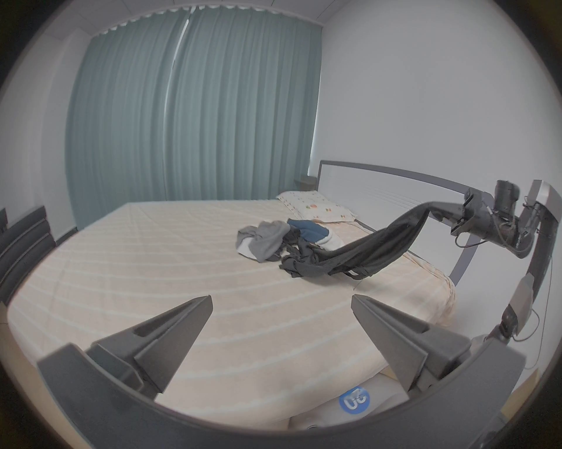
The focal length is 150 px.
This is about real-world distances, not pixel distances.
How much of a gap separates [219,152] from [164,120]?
0.708 m

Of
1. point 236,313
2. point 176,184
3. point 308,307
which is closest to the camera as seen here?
point 236,313

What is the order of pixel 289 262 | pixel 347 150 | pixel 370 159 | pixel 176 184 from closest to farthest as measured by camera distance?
pixel 289 262
pixel 370 159
pixel 347 150
pixel 176 184

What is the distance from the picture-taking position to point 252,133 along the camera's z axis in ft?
4.833

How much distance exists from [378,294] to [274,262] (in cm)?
40.2

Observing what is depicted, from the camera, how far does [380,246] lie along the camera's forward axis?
0.354 metres

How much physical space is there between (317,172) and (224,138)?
3.552ft

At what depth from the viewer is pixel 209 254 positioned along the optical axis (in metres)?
0.573

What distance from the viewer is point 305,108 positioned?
1531 millimetres

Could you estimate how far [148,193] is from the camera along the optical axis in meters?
1.346

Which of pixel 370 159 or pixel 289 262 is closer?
pixel 289 262

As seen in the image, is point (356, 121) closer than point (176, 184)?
Yes

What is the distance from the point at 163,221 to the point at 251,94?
1517 millimetres

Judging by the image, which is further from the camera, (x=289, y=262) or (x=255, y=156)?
(x=255, y=156)

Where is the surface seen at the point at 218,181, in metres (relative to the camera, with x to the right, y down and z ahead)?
(-0.682, -0.474, 1.573)

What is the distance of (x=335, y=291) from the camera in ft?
1.507

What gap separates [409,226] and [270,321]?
41.0cm

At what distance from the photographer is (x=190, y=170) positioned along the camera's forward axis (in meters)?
1.425

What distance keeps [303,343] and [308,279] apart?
0.233 m

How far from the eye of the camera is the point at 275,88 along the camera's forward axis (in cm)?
133.3

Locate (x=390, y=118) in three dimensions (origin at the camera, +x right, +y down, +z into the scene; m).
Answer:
(0.720, -0.697, 0.735)

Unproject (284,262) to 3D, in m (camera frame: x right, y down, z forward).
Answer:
(0.016, 0.143, 0.557)

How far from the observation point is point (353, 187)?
1.114 metres
